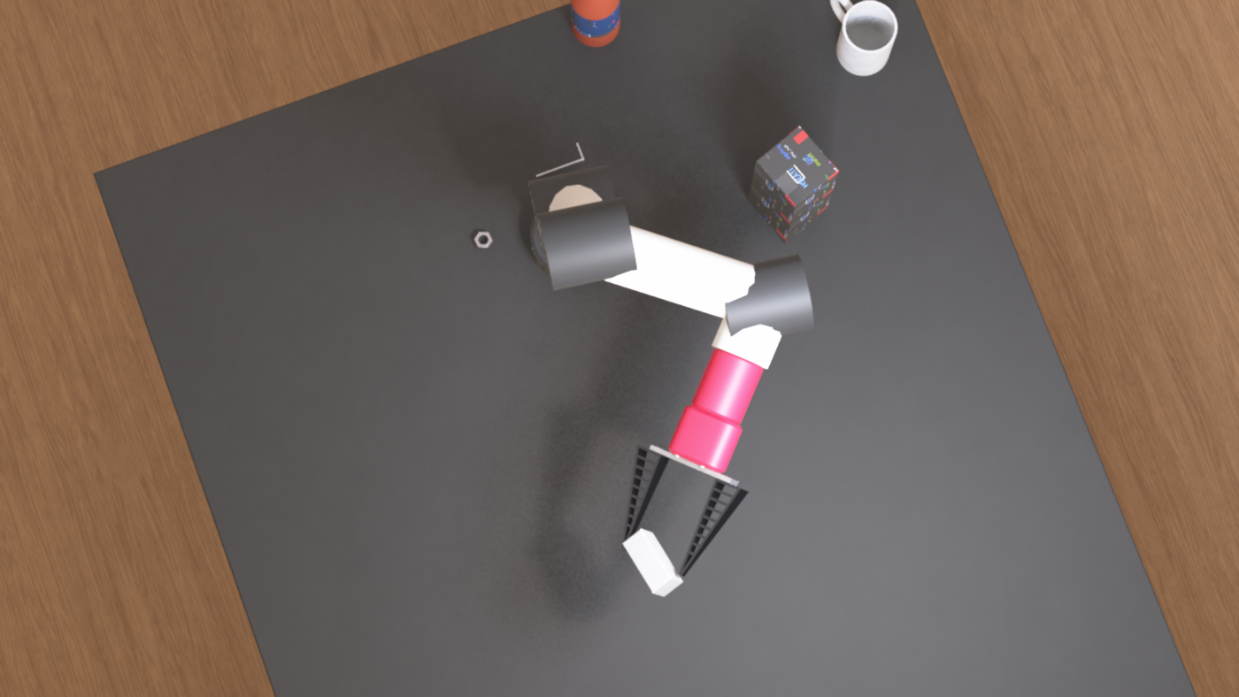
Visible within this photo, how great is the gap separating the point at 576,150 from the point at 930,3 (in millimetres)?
1192

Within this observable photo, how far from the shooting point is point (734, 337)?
10.066 feet

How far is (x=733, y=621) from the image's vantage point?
10.898 ft

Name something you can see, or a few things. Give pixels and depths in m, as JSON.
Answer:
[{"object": "block", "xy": [652, 562], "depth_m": 3.072}, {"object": "mug", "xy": [865, 35], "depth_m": 3.442}]

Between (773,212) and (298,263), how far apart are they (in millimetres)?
587

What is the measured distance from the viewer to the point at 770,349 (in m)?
3.08

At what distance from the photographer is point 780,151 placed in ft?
10.52

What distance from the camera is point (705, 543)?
306.5 centimetres

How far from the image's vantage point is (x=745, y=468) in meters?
3.35

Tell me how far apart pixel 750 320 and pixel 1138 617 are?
0.65 metres

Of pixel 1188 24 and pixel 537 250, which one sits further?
pixel 1188 24

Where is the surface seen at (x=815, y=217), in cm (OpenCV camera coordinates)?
(24.0, -16.1, 339.2)

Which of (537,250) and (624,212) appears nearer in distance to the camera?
(624,212)

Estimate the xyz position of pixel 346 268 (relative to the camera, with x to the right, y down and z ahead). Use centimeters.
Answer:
(-33.5, -9.8, 339.6)

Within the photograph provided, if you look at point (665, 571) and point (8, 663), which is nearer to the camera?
point (665, 571)

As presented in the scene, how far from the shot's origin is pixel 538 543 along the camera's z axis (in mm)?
3338

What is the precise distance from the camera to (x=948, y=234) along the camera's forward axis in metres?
3.40

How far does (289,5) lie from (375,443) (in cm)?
128.4
